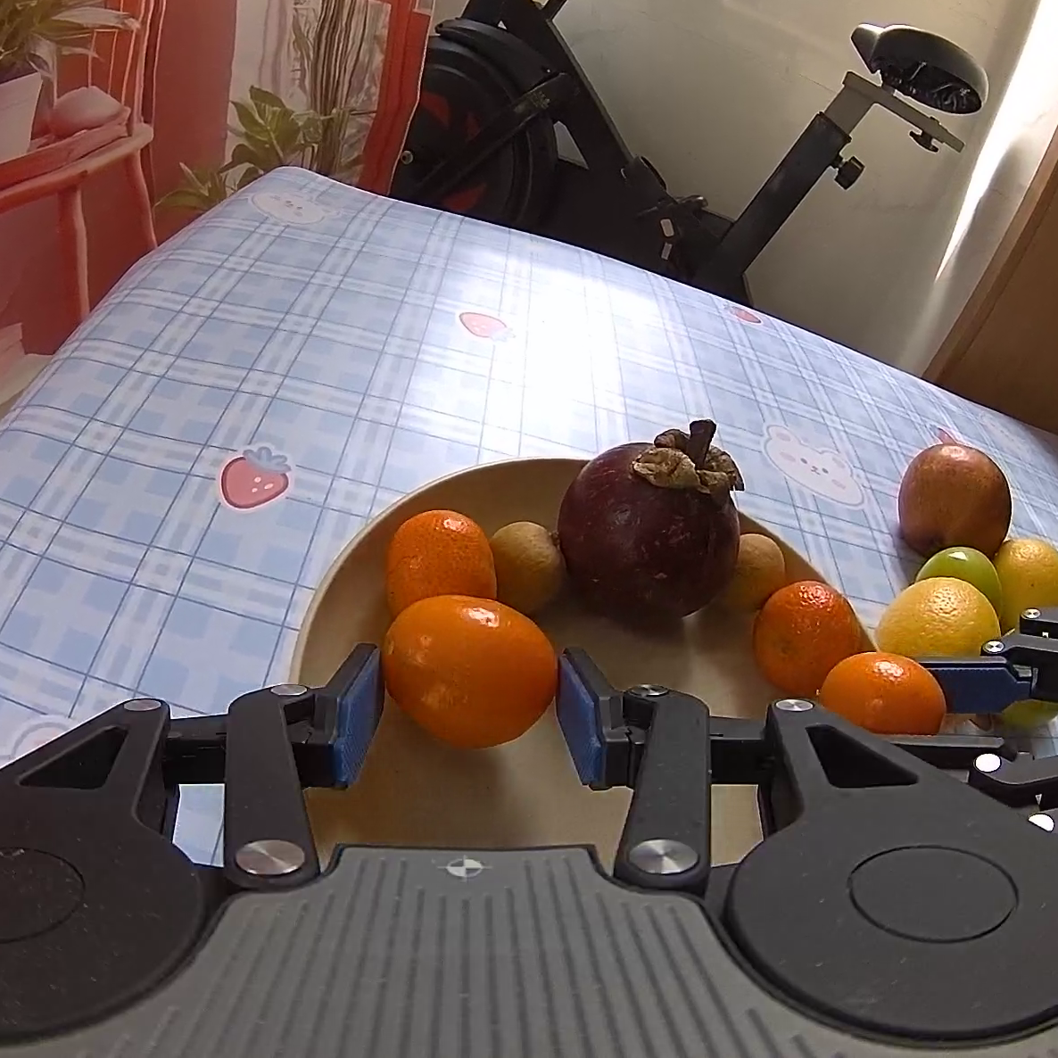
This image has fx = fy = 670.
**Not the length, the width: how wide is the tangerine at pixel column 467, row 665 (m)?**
That'd be about 0.038 metres.

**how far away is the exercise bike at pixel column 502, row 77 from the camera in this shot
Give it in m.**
Maybe 0.981 metres.

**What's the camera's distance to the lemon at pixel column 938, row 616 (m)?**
0.198 metres or so.

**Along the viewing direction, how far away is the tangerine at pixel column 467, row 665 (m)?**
It's about 0.137 metres away.

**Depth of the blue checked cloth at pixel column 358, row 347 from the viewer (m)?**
I'd say 0.304 metres.

